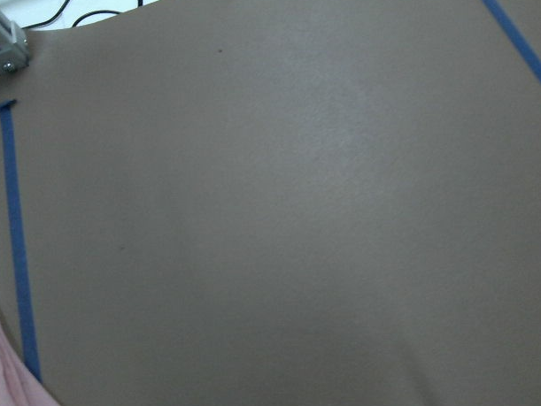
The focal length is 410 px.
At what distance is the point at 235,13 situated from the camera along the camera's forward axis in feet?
1.149

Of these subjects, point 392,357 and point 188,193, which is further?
point 188,193

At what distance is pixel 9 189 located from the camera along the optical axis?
12.43 inches

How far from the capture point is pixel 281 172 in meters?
0.293

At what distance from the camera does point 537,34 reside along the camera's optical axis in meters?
0.307

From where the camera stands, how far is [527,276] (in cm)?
24.9

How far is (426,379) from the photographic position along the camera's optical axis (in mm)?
235

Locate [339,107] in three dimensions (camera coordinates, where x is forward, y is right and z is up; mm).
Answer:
(306, 52, 71)

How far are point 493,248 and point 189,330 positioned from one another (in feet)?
0.655

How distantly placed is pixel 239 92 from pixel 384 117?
11.3 centimetres

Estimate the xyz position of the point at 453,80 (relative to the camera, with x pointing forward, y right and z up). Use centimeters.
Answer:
(30.2, 13.5, 9.1)

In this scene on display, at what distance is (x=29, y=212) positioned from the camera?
307 mm

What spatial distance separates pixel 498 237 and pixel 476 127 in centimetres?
8.0

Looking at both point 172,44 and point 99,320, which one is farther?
point 172,44

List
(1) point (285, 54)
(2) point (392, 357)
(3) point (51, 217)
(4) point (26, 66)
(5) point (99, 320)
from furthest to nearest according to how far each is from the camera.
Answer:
1. (4) point (26, 66)
2. (1) point (285, 54)
3. (3) point (51, 217)
4. (5) point (99, 320)
5. (2) point (392, 357)

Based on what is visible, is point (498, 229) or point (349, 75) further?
point (349, 75)

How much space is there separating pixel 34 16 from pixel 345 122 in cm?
45.8

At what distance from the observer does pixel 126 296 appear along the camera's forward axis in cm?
27.6

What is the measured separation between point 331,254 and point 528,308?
0.120 metres

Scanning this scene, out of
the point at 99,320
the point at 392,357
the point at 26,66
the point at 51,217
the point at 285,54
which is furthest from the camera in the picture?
the point at 26,66

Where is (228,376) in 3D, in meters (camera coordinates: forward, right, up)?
(0.250, -0.025, -0.106)

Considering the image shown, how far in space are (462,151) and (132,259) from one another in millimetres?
240

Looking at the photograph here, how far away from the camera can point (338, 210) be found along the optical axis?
27.8cm
